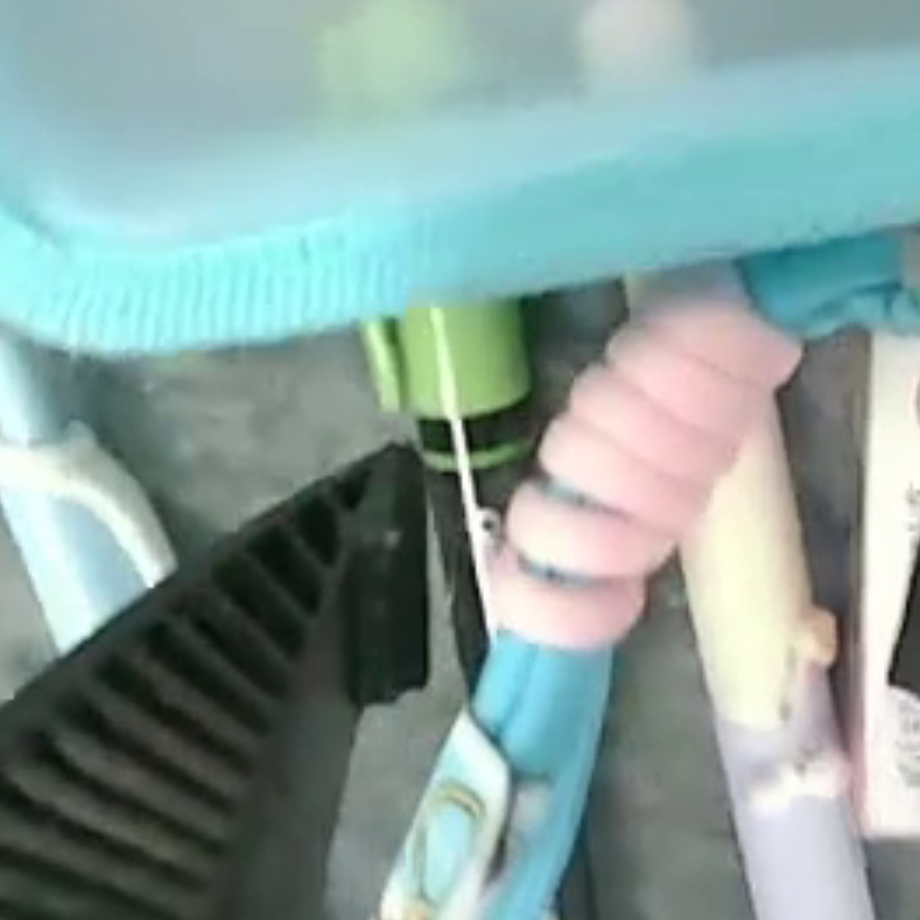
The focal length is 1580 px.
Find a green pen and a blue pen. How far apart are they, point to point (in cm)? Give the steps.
Green pen: at (449, 362), depth ≈ 15.4 cm
Blue pen: at (85, 494), depth ≈ 16.6 cm
Offset in the image plane ≈ 4.1 cm
Depth offset = 16.6 - 15.4 = 1.2 cm
Straight-line distance = √(offset in the image plane² + depth offset²) = √(4.1² + 1.2²) = 4.3 cm
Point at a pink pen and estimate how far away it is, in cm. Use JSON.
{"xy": [627, 411], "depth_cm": 15.2}
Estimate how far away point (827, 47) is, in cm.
14.5
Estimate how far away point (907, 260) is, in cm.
14.3
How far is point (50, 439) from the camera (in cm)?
16.9
